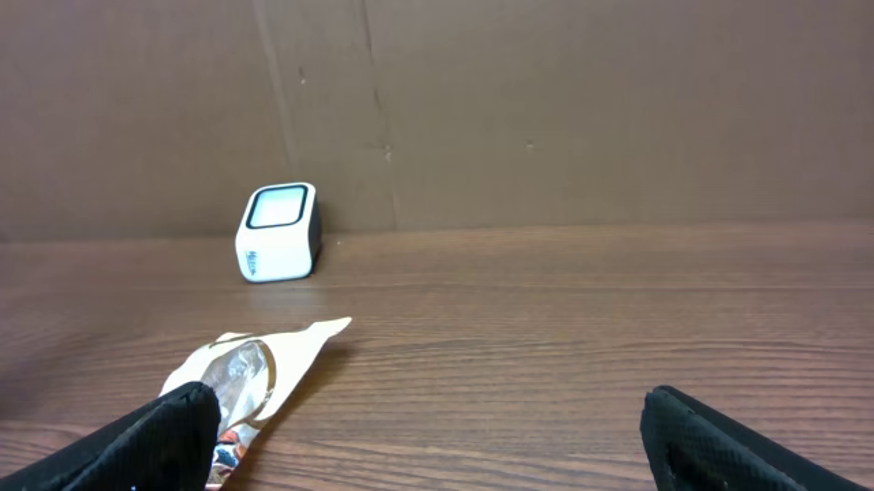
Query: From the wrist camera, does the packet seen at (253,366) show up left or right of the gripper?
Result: Confirmed: left.
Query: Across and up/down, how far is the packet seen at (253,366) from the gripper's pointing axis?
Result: It's 13.9 cm to the left and 15.4 cm down in the gripper's frame.
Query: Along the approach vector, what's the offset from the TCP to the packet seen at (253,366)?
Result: 19.5 cm.
